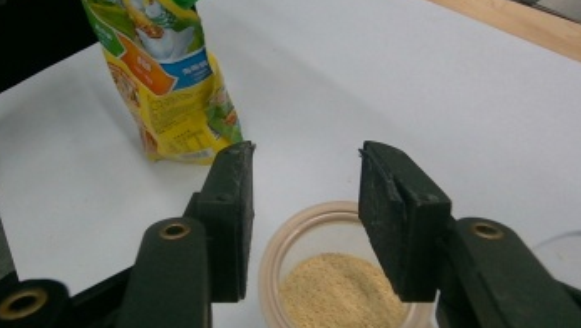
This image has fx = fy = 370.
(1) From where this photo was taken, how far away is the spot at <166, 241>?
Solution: Estimated at 2.6 inches.
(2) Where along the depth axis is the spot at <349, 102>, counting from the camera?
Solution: Roughly 14.0 inches.
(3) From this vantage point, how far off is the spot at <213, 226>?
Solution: That's 3.0 inches.
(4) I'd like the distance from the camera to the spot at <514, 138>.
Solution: Roughly 12.2 inches from the viewpoint.
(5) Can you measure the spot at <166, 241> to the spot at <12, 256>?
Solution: It's about 12.9 inches.
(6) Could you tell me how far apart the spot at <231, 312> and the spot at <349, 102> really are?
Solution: Roughly 8.5 inches.
